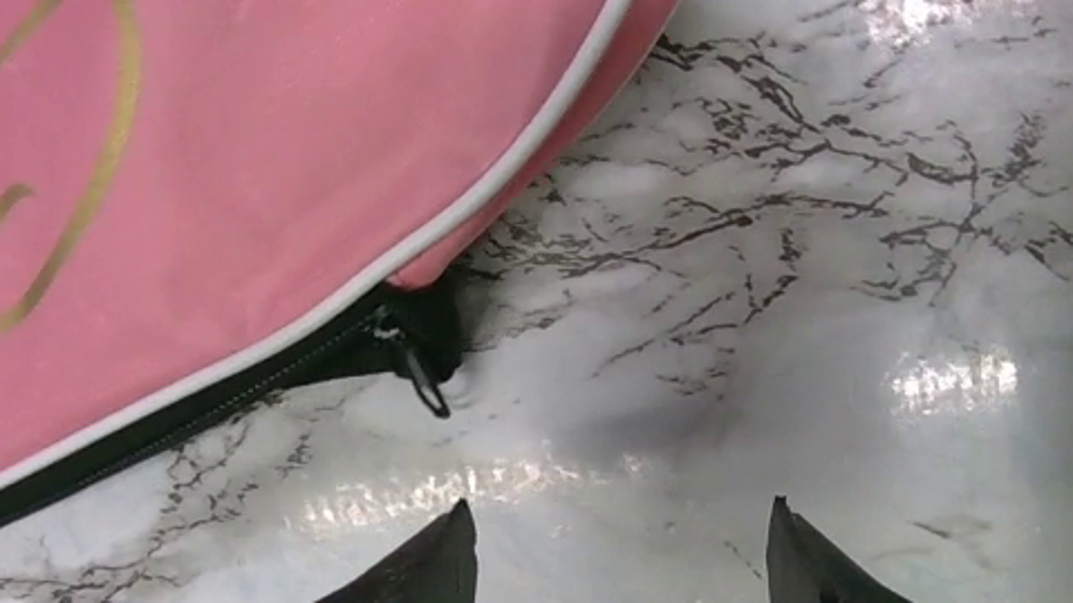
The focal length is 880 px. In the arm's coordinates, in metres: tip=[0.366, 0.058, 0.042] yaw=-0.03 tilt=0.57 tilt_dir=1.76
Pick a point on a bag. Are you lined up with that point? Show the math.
Bag: pixel (238, 104)
Where the gripper would land: (644, 473)
Error right in the image ≈ -0.069 m
Error up in the image ≈ 0.070 m
Image right, in the arm's axes = (cos(yaw), sin(yaw)) = (cos(-0.03), sin(-0.03)) = (1.000, -0.030)
Image up, in the arm's axes = (-sin(yaw), cos(yaw)) = (0.030, 1.000)
Move = error right × image right + error up × image up = -0.069 × (1.000, -0.030) + 0.070 × (0.030, 1.000) = (-0.067, 0.072) m
Goal = tip + move = (0.366, 0.058) + (-0.067, 0.072) = (0.299, 0.130) m
Distance to move = √((-0.067)² + 0.072²) = 0.098 m
Lined up (within 0.02 m)? 0.098 ≥ 0.02, so no
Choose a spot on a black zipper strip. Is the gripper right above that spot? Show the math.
Black zipper strip: pixel (397, 332)
Where the gripper would land: (644, 473)
Error right in the image ≈ -0.047 m
Error up in the image ≈ 0.029 m
Image right, in the arm's axes = (cos(yaw), sin(yaw)) = (cos(-0.03), sin(-0.03)) = (1.000, -0.030)
Image up, in the arm's axes = (-sin(yaw), cos(yaw)) = (0.030, 1.000)
Move = error right × image right + error up × image up = -0.047 × (1.000, -0.030) + 0.029 × (0.030, 1.000) = (-0.046, 0.030) m
Goal = tip + move = (0.366, 0.058) + (-0.046, 0.030) = (0.320, 0.088) m
Distance to move = √((-0.046)² + 0.030²) = 0.055 m
Lined up (within 0.02 m)? 0.055 ≥ 0.02, so no
